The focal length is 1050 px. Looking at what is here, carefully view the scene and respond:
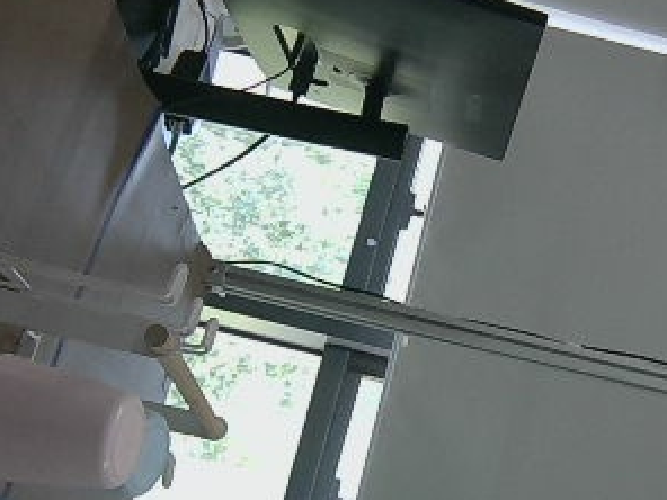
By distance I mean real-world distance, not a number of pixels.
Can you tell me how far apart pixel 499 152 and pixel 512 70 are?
0.293m

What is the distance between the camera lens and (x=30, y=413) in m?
0.600

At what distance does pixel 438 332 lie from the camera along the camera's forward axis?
1.329 meters

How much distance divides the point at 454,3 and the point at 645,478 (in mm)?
1770

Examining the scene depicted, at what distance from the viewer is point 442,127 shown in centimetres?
126.9

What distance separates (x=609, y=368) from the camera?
1294 mm

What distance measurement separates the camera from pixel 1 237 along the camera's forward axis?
786 mm

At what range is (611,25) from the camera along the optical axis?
2.744 m

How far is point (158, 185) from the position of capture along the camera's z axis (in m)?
1.119

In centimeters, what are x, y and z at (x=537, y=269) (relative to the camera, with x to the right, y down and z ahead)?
(51.4, 4.7, 262.3)

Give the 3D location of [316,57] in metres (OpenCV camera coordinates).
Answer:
(-0.016, -0.206, 1.168)

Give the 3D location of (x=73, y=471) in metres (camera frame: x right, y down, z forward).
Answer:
(-0.148, 0.127, 0.604)

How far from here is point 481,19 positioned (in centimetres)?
93.2

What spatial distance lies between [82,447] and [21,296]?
0.311 feet

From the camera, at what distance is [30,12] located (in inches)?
29.86

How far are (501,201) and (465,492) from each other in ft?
2.477
